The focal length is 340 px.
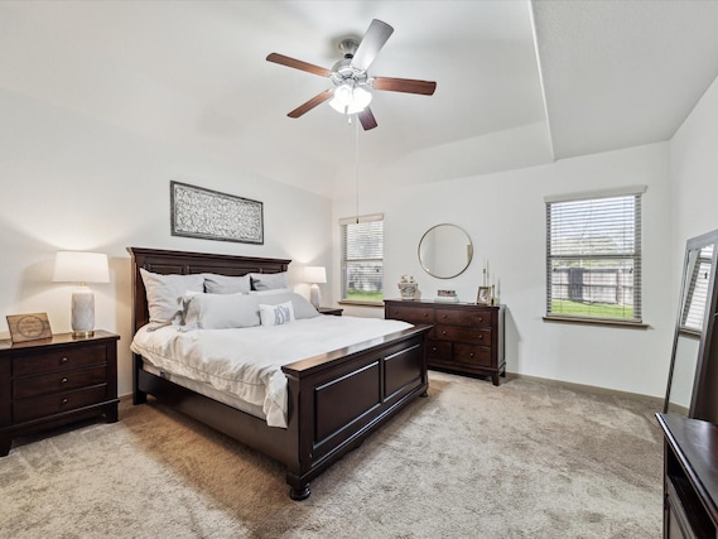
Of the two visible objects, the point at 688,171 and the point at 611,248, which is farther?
the point at 611,248

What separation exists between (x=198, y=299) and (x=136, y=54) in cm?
204

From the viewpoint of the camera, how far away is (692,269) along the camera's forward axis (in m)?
2.78

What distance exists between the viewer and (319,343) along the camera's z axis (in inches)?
94.6

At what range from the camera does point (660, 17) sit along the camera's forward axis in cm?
175

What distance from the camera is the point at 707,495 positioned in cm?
76

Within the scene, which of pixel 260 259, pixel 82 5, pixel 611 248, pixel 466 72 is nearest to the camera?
pixel 82 5

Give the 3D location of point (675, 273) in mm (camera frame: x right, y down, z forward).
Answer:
(2961, 36, 3242)

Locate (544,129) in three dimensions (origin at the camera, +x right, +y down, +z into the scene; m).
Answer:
(1.96, -1.49, 3.63)

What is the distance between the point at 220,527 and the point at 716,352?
3.26 metres

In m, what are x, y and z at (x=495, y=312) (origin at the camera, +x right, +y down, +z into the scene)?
(1.51, 0.48, 3.79)

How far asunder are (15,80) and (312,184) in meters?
3.33

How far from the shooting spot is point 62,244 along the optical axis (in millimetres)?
2844

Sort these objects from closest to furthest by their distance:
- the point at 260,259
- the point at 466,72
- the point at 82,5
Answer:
1. the point at 82,5
2. the point at 466,72
3. the point at 260,259

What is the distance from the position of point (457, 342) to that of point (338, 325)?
1602 mm

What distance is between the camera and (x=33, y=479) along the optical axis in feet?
6.44

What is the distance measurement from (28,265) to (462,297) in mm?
4498

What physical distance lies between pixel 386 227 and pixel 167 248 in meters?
2.99

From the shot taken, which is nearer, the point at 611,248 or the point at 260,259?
the point at 611,248

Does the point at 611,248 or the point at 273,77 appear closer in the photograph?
the point at 273,77

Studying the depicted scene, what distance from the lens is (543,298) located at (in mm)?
3959

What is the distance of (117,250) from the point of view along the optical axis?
322 cm

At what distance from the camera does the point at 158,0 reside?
7.00 feet
